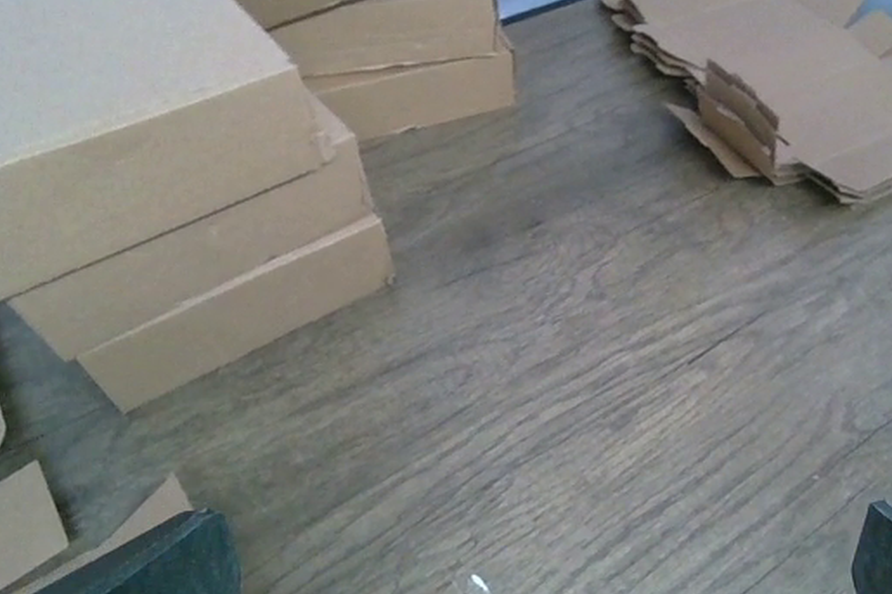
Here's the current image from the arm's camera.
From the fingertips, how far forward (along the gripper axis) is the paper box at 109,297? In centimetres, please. 23.3 cm
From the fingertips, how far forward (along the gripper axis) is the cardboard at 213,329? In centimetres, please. 28.0 cm
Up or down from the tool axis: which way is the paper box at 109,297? down
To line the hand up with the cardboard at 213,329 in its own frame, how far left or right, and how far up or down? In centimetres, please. 19.3 cm to the left, then 10.9 cm down
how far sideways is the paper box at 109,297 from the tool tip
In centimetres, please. 21.6 cm to the left
